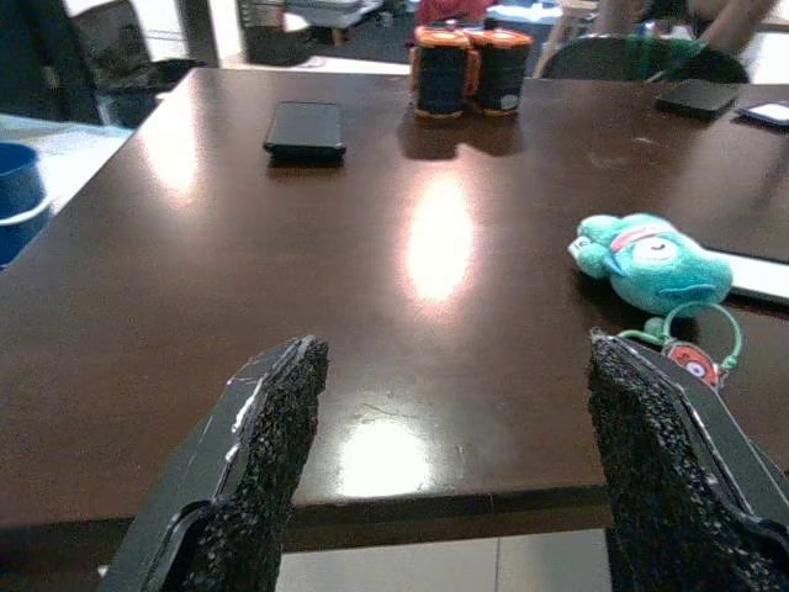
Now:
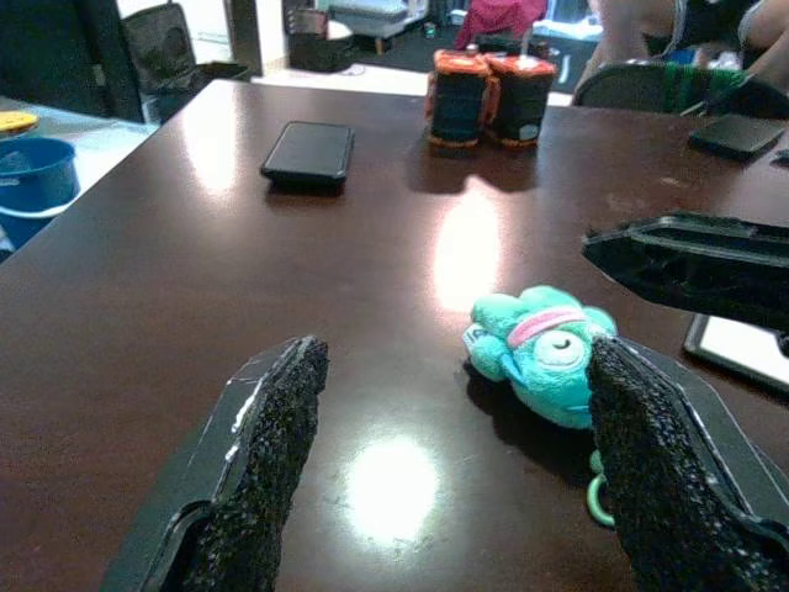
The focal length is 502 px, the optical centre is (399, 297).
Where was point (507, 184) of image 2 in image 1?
[494, 149]
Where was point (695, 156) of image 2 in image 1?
[664, 117]
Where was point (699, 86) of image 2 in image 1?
[659, 56]
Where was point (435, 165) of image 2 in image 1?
[425, 136]
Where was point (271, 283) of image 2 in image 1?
[290, 245]
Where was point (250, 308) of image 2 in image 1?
[276, 268]
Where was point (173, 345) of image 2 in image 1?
[209, 303]
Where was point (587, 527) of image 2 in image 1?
hidden
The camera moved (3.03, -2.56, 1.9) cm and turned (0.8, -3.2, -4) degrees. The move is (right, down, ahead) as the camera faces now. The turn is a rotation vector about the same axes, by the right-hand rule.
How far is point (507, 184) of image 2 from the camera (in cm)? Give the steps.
In image 1: (494, 149)
Lens distortion: small
Without the rotation = (494, 149) rotated by (-0.8, 3.2, 4) degrees = (533, 163)
Parallax in x = 533 − 507 = 26 px
Pixels from centre = 533 − 399 = 134 px
Depth = (focal length × move right − pixels from centre × move ahead) / parallax = (502 × 3.03 − 134 × 1.9) / 26 = (1521.06 − 254.6) / 26 = 1266.46 / 26 = 48.7 cm
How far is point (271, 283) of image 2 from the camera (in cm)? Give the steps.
In image 1: (290, 245)
Lens distortion: small
Without the rotation = (290, 245) rotated by (-0.8, 3.2, 4) degrees = (323, 246)
Parallax in x = 323 − 271 = 52 px
Pixels from centre = 323 − 399 = -76 px
Depth = (focal length × move right − pixels from centre × move ahead) / parallax = (502 × 3.03 − (-76) × 1.9) / 52 = (1521.06 − (-144.4)) / 52 = 1665.46 / 52 = 32.0 cm
